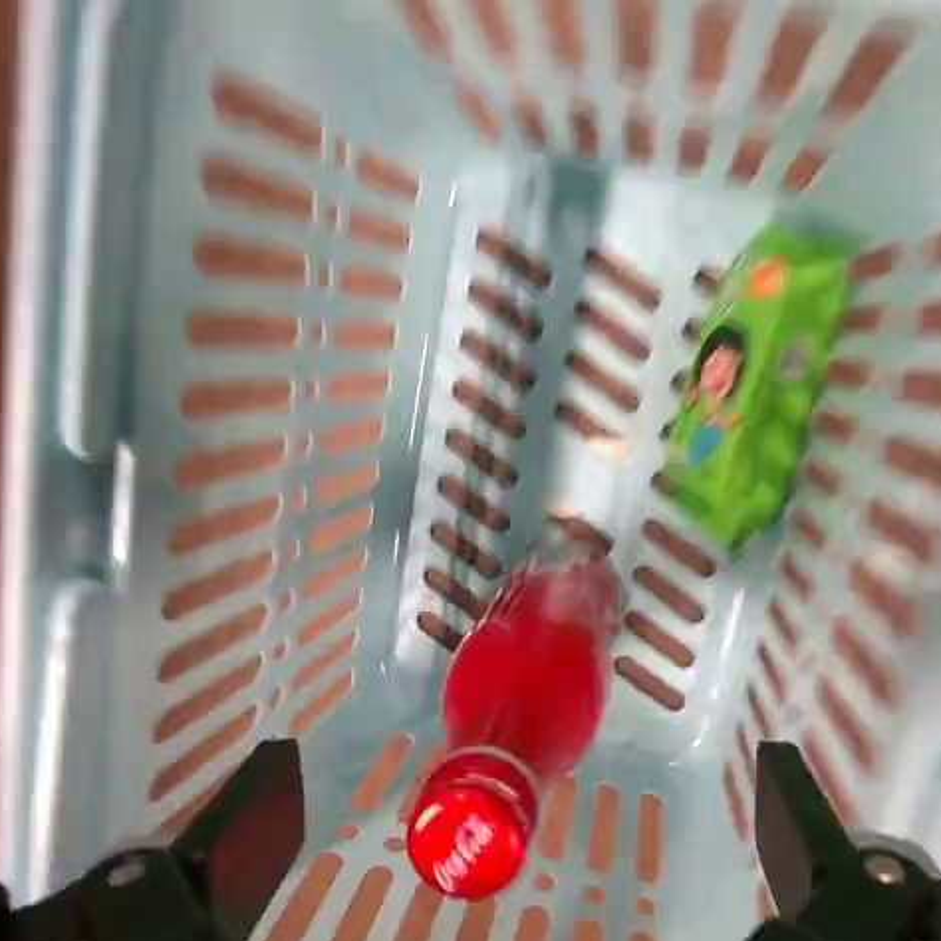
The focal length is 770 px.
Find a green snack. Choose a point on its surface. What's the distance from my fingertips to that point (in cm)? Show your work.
Where the fingertips would meet: pixel (534, 749), depth: about 15.6 cm
Green snack: pixel (753, 388), depth: about 27.8 cm
Forward = object depth - fingertip depth = 27.8 - 15.6 = 12.2 cm
Right of the fingertips: about 7.2 cm
Down from the fingertips: about -8.8 cm
Total distance = sqrt(forward^2 + right^2 + down^2) = sqrt(12.2^2 + 7.2^2 + (-8.8)^2) = 16.7 cm
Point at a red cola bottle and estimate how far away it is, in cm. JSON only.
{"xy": [525, 683], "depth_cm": 20.1}
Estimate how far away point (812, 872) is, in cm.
10.0
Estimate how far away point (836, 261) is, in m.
0.266
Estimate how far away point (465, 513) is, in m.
0.348
